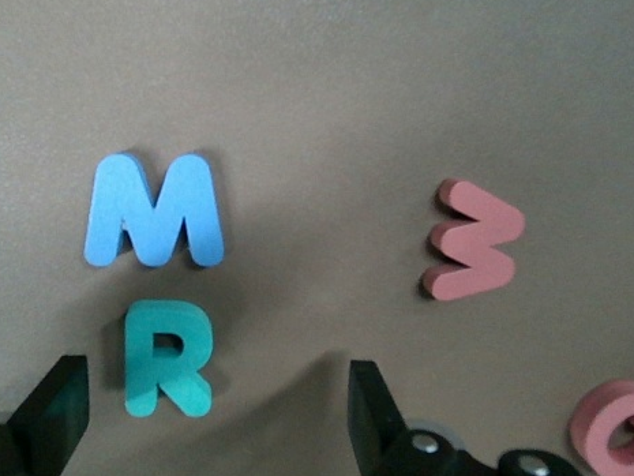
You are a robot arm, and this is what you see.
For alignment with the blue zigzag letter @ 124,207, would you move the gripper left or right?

Easy: left.

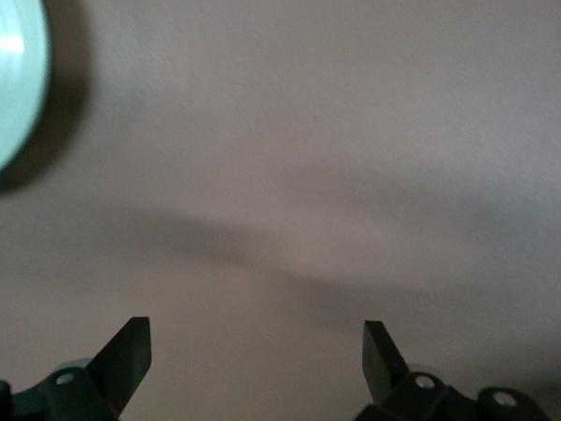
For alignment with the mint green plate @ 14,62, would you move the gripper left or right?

Easy: left.

